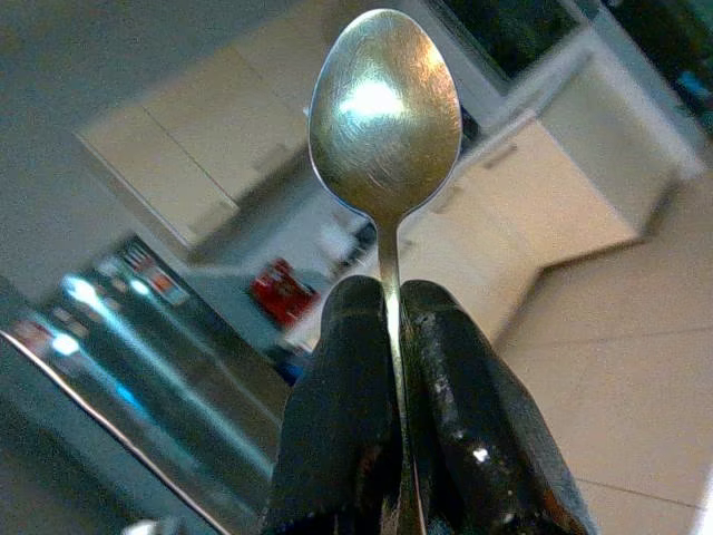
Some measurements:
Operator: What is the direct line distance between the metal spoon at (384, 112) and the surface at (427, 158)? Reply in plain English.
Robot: The real-world distance between the metal spoon at (384, 112) and the surface at (427, 158) is approximately 16 millimetres.
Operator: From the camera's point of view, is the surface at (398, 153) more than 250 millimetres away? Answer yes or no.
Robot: no
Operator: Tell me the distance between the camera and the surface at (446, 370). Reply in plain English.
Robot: The surface at (446, 370) has a depth from the camera of 66 millimetres.
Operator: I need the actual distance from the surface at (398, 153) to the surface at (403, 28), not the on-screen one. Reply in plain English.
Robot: Straight-line distance, the surface at (398, 153) to the surface at (403, 28): 35 millimetres.
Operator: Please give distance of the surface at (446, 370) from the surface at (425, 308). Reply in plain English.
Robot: The real-world distance between the surface at (446, 370) and the surface at (425, 308) is approximately 19 millimetres.
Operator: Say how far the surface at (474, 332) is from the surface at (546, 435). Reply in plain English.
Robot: The surface at (546, 435) lies at a distance from the surface at (474, 332) of about 19 millimetres.
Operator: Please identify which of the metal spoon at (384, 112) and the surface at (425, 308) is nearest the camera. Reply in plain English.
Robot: Out of the metal spoon at (384, 112) and the surface at (425, 308), closest to the camera is the surface at (425, 308).
